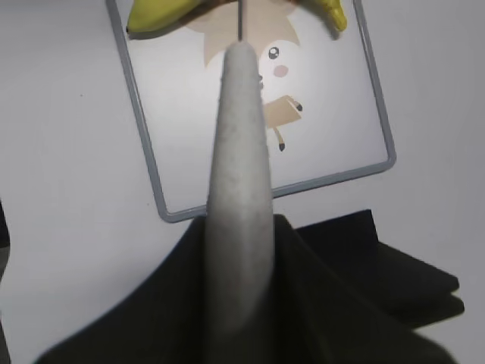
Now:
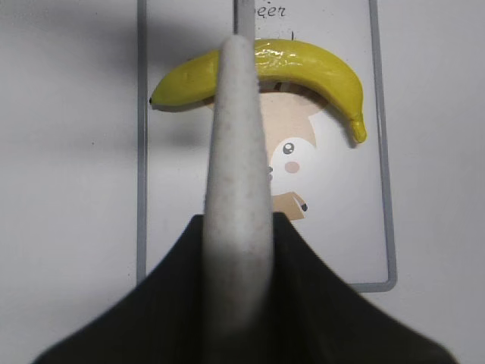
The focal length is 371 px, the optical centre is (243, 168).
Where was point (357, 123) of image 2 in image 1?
[335, 10]
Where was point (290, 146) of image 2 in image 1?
[275, 50]
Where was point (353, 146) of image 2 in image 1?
[336, 37]
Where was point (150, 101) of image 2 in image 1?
[126, 30]
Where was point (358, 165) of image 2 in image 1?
[343, 56]
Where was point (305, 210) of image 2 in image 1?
[300, 110]
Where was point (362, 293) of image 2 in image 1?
[367, 176]
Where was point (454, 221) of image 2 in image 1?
[441, 91]
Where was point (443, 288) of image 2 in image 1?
[440, 155]
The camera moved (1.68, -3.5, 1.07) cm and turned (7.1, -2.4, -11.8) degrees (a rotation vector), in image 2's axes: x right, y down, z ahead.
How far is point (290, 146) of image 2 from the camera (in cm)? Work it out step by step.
In image 1: (275, 50)
Lens distortion: small
With the camera's turn undone = (275, 50) rotated by (-7.1, 2.4, 11.8) degrees = (308, 108)
Shift in y = 108 - 146 = -38 px
Pixels from centre = 108 - 168 = -60 px
Depth = (focal length * move down - pixels from centre * move ahead) / shift = (371 * (-3.5) - (-60) * 1.07) / (-38) = (-1298.5 - (-64.2)) / (-38) = -1234.3 / (-38) = 32.5 cm
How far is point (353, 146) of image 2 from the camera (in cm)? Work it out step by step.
In image 1: (336, 37)
Lens distortion: small
With the camera's turn undone = (336, 37) rotated by (-7.1, 2.4, 11.8) degrees = (369, 108)
Shift in y = 108 - 146 = -38 px
Pixels from centre = 108 - 168 = -60 px
Depth = (focal length * move down - pixels from centre * move ahead) / shift = (371 * (-3.5) - (-60) * 1.07) / (-38) = (-1298.5 - (-64.2)) / (-38) = -1234.3 / (-38) = 32.5 cm
